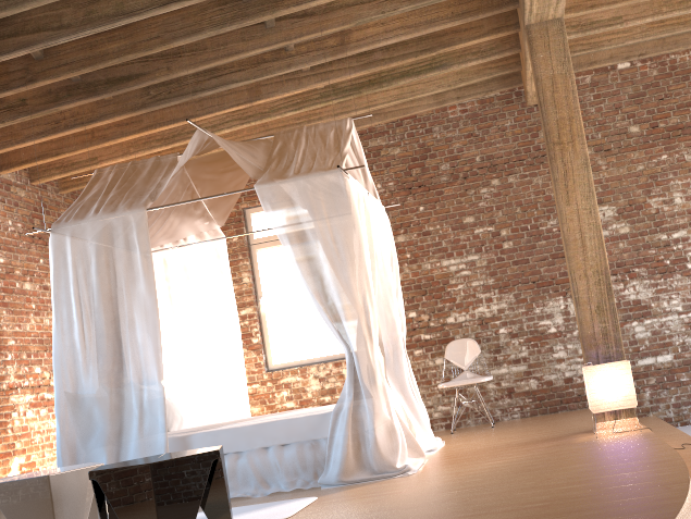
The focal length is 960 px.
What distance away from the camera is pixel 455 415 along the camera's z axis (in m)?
9.53

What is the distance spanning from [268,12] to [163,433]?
9.87ft

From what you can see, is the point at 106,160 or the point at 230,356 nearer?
the point at 230,356

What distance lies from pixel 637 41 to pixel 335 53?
3147mm

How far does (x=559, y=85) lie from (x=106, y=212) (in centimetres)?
349

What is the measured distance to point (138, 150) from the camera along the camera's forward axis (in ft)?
30.8

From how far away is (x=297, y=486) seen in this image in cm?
636

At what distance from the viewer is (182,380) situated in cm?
863

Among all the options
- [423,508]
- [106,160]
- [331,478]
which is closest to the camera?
[423,508]

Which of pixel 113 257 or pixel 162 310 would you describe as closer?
pixel 113 257

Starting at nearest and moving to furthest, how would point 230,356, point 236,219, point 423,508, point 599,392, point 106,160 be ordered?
point 423,508
point 599,392
point 230,356
point 106,160
point 236,219

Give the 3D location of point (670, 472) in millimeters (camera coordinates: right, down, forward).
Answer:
(1557, 1017, 4528)

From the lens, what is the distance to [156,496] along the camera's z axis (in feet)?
12.3

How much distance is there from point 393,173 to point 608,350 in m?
3.78

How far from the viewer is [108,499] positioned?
3830 millimetres

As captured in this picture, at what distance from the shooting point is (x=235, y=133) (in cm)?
985

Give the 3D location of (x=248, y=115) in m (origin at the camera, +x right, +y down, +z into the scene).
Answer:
(-0.93, -1.37, 9.21)

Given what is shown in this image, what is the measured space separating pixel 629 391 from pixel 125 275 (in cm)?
363

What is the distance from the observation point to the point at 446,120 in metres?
10.1

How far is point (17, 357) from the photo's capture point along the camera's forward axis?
8.75 meters

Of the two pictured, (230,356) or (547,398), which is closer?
(230,356)

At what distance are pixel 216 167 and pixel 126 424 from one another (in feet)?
7.69

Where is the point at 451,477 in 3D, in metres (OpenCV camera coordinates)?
(0.65, 1.32, 5.76)
